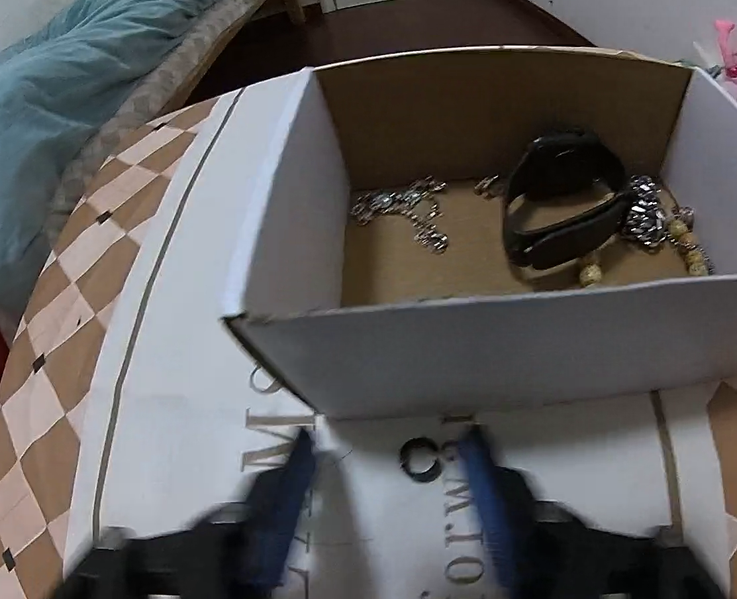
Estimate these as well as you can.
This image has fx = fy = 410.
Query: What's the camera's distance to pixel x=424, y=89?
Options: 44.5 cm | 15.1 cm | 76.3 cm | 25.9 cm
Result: 15.1 cm
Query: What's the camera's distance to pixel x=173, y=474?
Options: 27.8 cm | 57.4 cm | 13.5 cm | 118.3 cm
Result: 13.5 cm
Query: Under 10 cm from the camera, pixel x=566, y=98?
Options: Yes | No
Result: No
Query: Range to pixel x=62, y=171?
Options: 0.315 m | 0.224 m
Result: 0.315 m
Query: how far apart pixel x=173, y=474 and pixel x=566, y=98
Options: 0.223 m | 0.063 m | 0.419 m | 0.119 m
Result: 0.223 m
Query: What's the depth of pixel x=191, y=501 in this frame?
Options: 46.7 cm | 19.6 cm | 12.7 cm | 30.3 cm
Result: 12.7 cm
